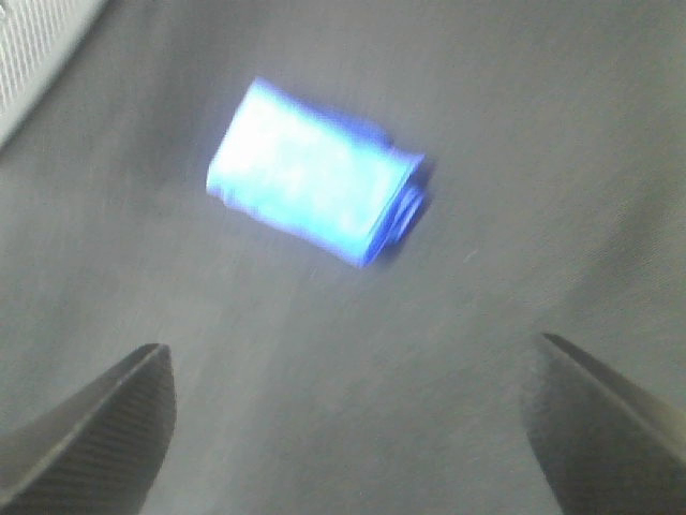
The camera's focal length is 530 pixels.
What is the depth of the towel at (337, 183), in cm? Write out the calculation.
Physical size ≈ 20.3 cm
Endpoints: (226, 132), (415, 219)
Apparent size = √((415 - 226)² + (219 - 132)²) = 208 px
Distance = focal length × physical size / apparent size = 530 × 20.3 / 208 = 51.7 cm
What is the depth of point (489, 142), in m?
0.497
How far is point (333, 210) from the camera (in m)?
0.476
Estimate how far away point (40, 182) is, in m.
0.631
